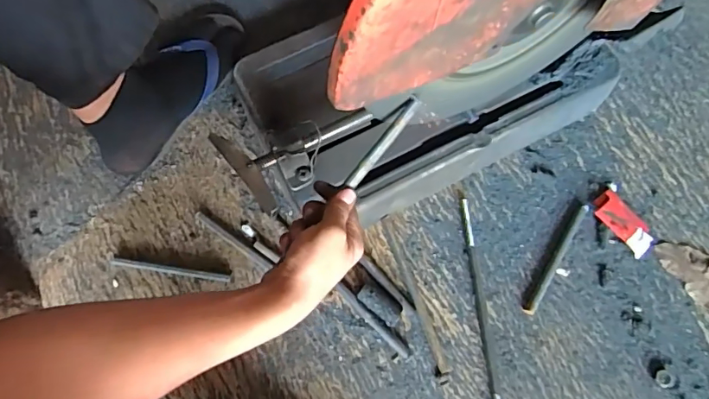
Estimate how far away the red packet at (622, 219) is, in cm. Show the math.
Opposite edges: (598, 197), (648, 249)
True size ≈ 9.2 cm
Apparent size = √((648 − 598)² + (249 − 197)²) = 72 px
Focal length ≈ 490 px
Distance = focal length × true size ÷ apparent size = 490 × 9.2 ÷ 72 = 62.6 cm
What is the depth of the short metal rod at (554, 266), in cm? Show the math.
Opposite edges: (587, 204), (526, 313)
True size ≈ 15.6 cm
Apparent size = √((587 − 526)² + (313 − 204)²) = 125 px
Distance = focal length × true size ÷ apparent size = 490 × 15.6 ÷ 125 = 61.2 cm
